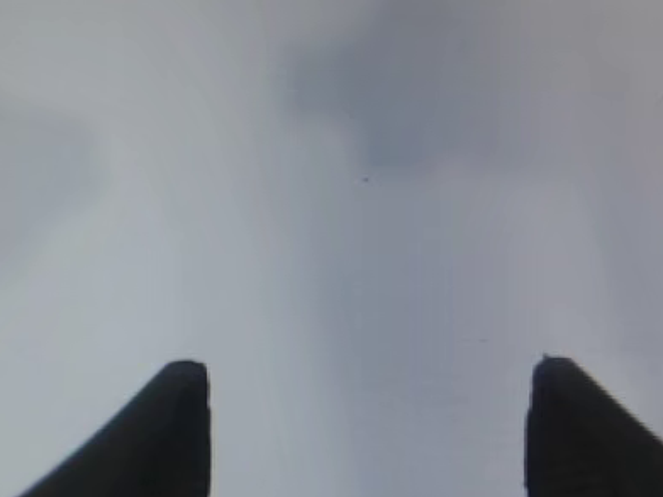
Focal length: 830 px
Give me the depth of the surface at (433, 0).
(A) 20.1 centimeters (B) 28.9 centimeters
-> (B) 28.9 centimeters
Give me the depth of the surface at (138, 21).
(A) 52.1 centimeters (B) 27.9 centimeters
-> (B) 27.9 centimeters
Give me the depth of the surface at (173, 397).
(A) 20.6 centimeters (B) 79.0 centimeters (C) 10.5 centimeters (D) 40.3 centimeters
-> (C) 10.5 centimeters
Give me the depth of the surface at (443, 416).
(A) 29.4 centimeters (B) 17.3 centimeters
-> (A) 29.4 centimeters
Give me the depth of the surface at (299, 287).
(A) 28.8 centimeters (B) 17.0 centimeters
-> (A) 28.8 centimeters
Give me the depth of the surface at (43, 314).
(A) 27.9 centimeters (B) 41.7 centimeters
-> (A) 27.9 centimeters
